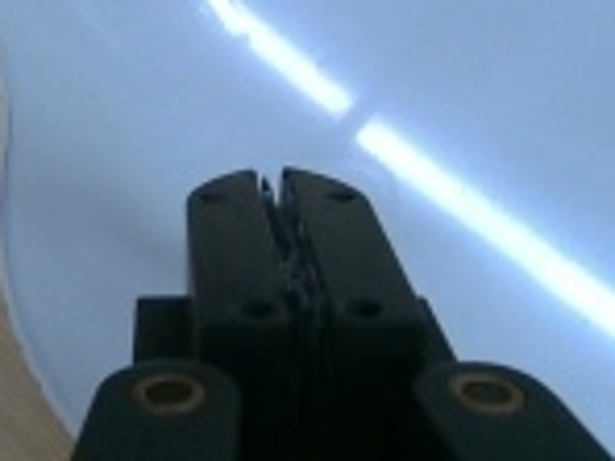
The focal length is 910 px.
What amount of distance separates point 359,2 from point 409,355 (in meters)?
0.148

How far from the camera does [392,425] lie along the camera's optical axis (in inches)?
3.24

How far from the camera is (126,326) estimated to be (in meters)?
0.210

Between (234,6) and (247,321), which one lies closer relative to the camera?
(247,321)

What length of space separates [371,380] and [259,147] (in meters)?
0.137

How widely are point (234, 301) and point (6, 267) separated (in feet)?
0.464

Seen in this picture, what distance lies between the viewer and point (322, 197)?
114mm

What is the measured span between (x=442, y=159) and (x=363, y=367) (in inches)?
5.43

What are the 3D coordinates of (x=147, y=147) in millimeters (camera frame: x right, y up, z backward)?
(-39, 20, -212)

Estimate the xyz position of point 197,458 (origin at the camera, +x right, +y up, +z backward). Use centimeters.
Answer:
(-0.8, -1.6, -6.5)

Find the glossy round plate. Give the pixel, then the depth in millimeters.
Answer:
(475, 51), 215 millimeters

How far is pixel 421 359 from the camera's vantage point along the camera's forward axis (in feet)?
0.275

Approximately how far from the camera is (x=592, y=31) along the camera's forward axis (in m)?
0.214

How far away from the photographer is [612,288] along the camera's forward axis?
21.3 centimetres

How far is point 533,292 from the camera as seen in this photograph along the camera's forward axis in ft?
0.698

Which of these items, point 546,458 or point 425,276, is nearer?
point 546,458

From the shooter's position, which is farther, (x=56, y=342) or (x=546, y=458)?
(x=56, y=342)

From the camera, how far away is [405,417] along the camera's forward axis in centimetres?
7.9
